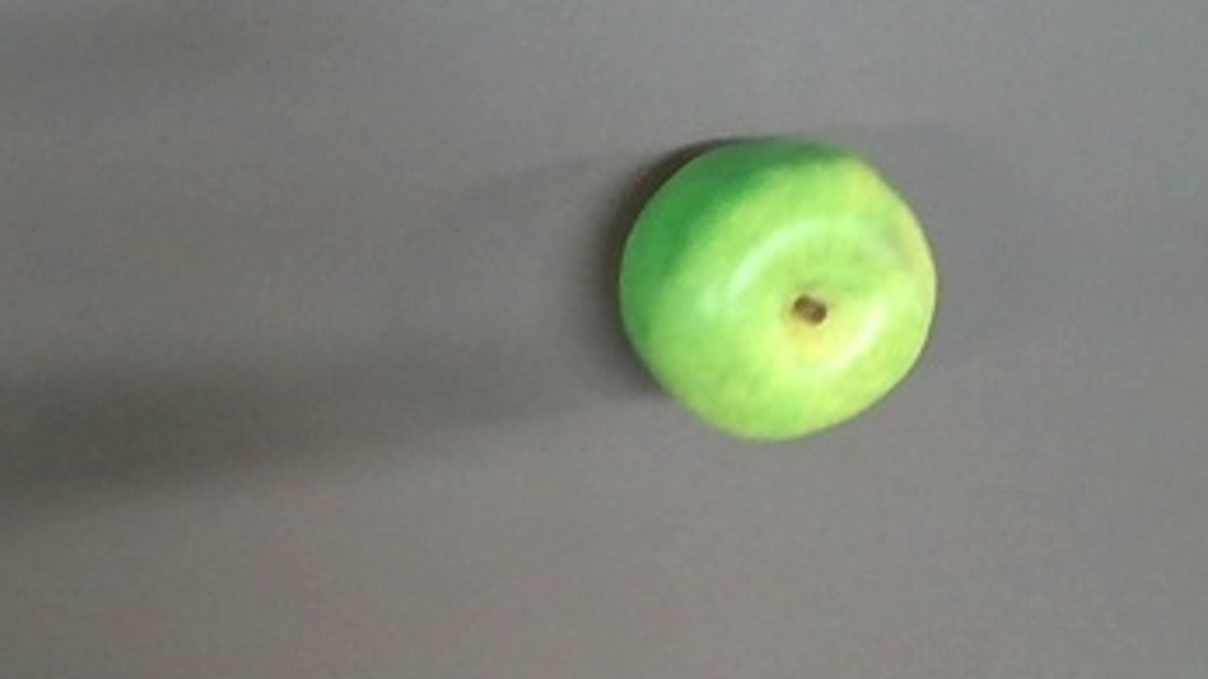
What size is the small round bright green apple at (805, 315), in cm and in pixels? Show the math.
True size: about 8.1 cm
Edges: (668, 178), (884, 393)
Size in the image = sqrt((884 - 668)^2 + (393 - 178)^2) = 305 px
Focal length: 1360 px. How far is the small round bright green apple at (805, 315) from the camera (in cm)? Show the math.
Distance = focal length * true size / size in the image = 1360 * 8.1 / 305 = 36.1 cm
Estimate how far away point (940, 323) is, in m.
0.425
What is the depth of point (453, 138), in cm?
38.8
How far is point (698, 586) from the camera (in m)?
0.451
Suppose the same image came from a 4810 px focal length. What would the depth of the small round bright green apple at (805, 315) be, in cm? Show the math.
Distance = focal length * true size / size in the image = 4810 * 8.1 / 305 = 127.7 cm
